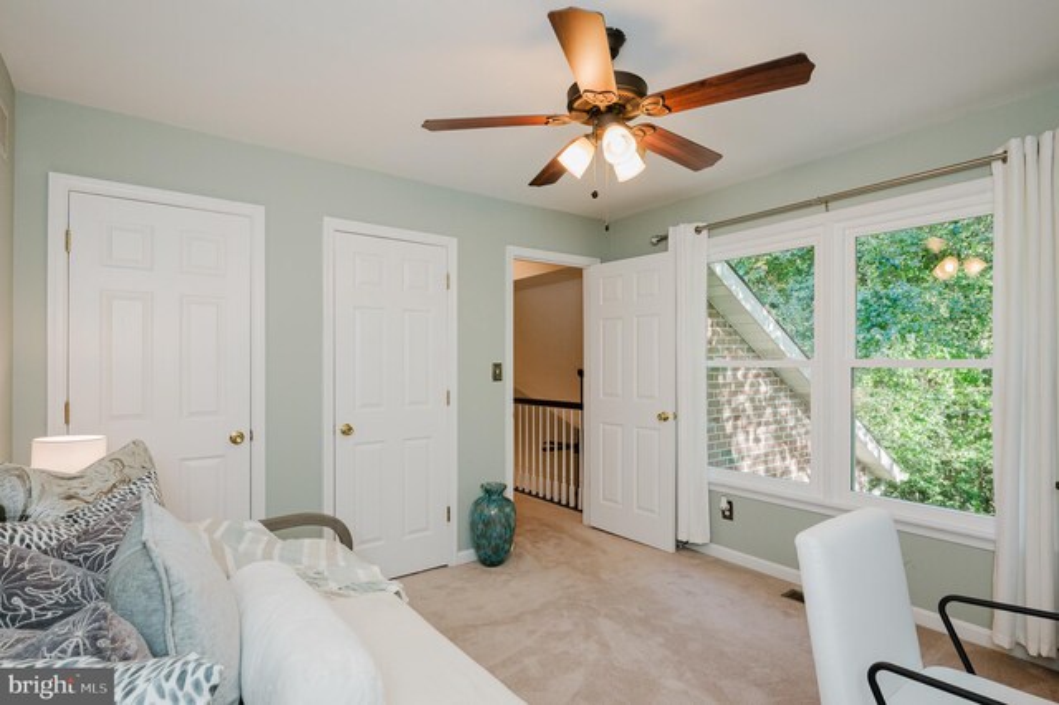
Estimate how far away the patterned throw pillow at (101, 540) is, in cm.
115.8
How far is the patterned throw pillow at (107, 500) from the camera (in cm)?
143.7
